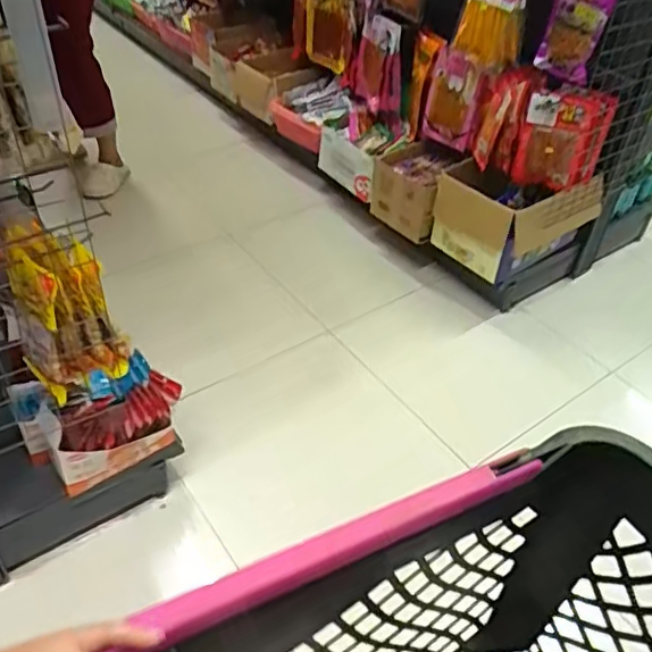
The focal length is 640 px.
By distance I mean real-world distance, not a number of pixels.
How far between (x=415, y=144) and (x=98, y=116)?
1.212 meters

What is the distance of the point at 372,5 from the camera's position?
83.08 inches

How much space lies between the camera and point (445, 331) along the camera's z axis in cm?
196.5

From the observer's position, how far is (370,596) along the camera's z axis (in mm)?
583

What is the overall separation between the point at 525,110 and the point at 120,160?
1642 millimetres

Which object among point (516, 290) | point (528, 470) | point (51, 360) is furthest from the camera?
point (516, 290)

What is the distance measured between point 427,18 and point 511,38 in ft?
1.262

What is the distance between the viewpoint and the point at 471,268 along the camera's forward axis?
75.92 inches

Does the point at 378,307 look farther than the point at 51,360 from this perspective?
Yes

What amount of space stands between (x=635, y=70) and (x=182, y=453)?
1.499m

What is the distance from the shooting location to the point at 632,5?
144.7 cm

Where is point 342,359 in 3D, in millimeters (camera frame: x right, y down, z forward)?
(45, 90, 1725)

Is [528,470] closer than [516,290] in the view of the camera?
Yes

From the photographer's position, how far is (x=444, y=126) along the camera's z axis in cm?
198.0

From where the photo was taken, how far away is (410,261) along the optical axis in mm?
2283

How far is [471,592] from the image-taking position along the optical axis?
69.5 centimetres

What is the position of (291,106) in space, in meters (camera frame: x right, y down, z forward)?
(-0.144, -0.919, 2.632)

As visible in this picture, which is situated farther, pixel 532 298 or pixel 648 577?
pixel 532 298

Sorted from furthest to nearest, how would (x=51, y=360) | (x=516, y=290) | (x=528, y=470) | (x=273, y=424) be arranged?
(x=516, y=290)
(x=273, y=424)
(x=51, y=360)
(x=528, y=470)

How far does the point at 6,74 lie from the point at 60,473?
717 mm

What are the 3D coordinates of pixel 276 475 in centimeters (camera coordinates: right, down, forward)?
(-11.8, 35.7, 154.8)

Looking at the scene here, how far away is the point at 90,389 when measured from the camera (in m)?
1.326

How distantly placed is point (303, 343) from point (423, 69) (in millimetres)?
1001
